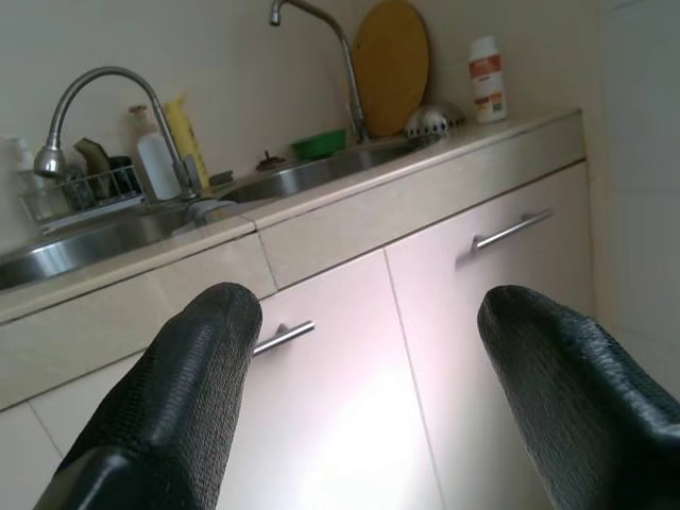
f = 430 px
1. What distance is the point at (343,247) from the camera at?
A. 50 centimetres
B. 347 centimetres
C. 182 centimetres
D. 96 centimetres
A. 50 centimetres
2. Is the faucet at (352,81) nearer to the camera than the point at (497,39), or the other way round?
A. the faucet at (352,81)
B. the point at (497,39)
B. the point at (497,39)
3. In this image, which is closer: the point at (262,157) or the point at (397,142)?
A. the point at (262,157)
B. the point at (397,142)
B. the point at (397,142)
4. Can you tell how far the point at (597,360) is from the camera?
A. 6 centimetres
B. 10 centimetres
A. 6 centimetres
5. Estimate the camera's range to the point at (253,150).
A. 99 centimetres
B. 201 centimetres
A. 99 centimetres
